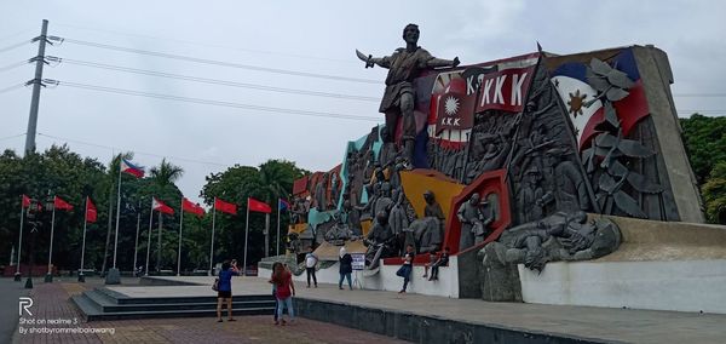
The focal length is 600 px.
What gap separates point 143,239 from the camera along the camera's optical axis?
62.1 m

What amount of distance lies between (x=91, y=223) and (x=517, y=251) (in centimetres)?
5273

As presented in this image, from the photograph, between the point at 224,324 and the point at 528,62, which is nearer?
the point at 224,324

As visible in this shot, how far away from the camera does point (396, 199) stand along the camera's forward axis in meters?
23.3

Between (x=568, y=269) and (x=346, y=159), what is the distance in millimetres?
19518

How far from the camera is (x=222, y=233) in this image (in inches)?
2286

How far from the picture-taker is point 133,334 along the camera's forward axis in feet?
38.2

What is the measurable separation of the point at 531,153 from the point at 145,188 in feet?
181

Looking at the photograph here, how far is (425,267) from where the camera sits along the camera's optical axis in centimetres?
1853

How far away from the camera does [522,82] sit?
728 inches

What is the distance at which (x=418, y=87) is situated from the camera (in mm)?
24656

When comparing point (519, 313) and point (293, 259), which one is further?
point (293, 259)

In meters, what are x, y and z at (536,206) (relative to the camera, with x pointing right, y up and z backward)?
(4.86, -0.96, -16.80)

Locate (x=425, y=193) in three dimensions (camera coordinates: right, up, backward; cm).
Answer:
(220, -75, -2119)

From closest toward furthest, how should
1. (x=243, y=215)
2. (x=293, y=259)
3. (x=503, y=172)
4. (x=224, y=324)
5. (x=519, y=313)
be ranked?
(x=519, y=313), (x=224, y=324), (x=503, y=172), (x=293, y=259), (x=243, y=215)

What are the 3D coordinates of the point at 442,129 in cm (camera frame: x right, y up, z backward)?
(297, 161, -2247)

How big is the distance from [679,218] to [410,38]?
14.1m

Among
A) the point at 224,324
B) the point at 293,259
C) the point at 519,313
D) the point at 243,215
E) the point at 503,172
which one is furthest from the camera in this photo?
the point at 243,215

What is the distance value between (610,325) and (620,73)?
8347 millimetres

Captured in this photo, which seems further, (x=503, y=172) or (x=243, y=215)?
(x=243, y=215)

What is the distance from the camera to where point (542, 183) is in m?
16.8

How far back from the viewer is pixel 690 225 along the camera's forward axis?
1273cm

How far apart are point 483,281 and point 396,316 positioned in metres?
5.01
